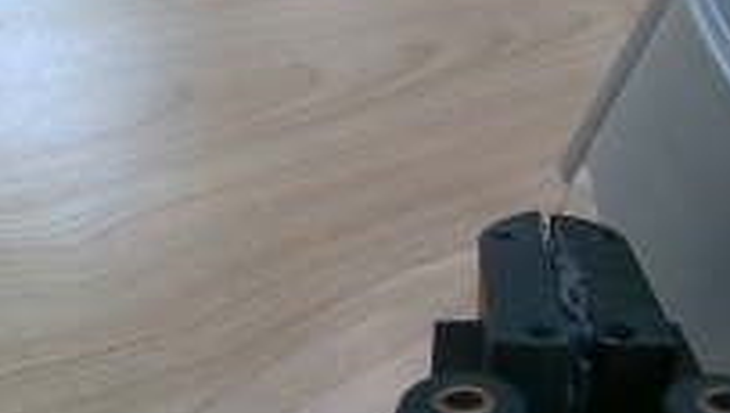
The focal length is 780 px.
Input: Estimate the camera's range to the spot at pixel x=519, y=195. (in m)
Output: about 0.23 m
Input: What's the distance from my viewpoint to the spot at pixel x=185, y=5 in m?
Output: about 0.27 m
Input: What's the camera depth reading for the spot at pixel x=1, y=271 in m?
Output: about 0.18 m
